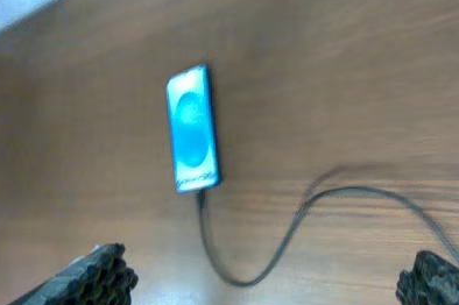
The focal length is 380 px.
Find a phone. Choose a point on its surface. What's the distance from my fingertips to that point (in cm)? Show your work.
Where the fingertips would meet: pixel (269, 266), depth ~ 9.5 cm
Phone: pixel (189, 90), depth ~ 51.1 cm
Ahead = object depth - fingertip depth = 51.1 - 9.5 = 41.6 cm
Right of the fingertips ~ -10.9 cm
Down from the fingertips ~ -8.6 cm
Distance = sqrt(ahead**2 + right**2 + down**2) = sqrt(41.6**2 + (-10.9)**2 + (-8.6)**2) = 43.9 cm
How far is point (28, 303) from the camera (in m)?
0.063
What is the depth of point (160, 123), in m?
0.552
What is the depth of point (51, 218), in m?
0.683
